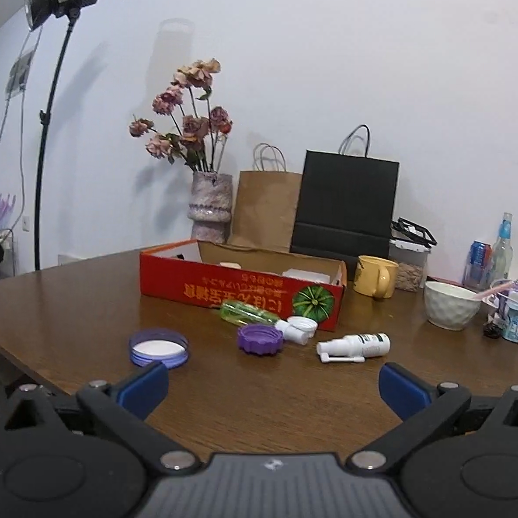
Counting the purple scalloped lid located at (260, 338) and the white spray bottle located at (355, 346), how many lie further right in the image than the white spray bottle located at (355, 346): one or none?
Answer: none
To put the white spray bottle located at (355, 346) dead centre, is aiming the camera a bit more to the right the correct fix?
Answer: yes
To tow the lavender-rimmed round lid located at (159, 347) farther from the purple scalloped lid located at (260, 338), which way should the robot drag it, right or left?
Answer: left
